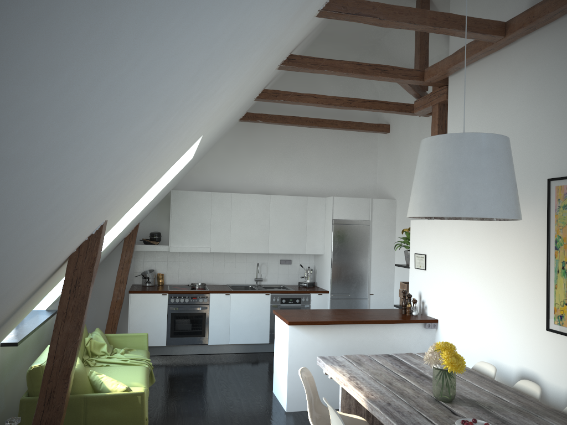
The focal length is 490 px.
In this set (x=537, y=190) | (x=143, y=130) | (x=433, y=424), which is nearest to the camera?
(x=143, y=130)

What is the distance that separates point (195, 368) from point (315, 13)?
4631mm

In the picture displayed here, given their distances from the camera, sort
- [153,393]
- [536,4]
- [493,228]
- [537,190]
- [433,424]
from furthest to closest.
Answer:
[153,393] > [493,228] > [537,190] > [536,4] > [433,424]

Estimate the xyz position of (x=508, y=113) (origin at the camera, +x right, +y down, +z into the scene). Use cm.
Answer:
(200, -88, 436)

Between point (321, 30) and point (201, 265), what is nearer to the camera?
point (321, 30)

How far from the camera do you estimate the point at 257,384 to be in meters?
5.78

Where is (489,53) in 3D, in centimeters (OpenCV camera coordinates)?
(185, -143, 443)

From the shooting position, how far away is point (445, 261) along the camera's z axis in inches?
206

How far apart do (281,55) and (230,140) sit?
3793 millimetres

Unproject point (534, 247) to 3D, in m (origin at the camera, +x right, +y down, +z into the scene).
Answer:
(2.04, 0.29, 4.00)

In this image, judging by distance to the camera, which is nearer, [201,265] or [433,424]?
[433,424]

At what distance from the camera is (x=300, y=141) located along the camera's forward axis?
8.21 meters

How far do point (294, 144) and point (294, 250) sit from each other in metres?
1.80

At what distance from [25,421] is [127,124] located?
3018 mm

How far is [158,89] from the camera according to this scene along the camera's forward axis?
1.33 m

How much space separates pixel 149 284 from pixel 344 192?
3500 millimetres

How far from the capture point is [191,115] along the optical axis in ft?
7.78

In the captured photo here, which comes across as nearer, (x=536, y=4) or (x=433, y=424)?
(x=433, y=424)

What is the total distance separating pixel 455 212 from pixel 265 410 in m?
3.15

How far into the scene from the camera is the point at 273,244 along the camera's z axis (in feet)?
24.9

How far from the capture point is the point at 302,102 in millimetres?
6388

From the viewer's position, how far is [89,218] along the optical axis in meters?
2.25

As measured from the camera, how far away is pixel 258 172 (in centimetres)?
803
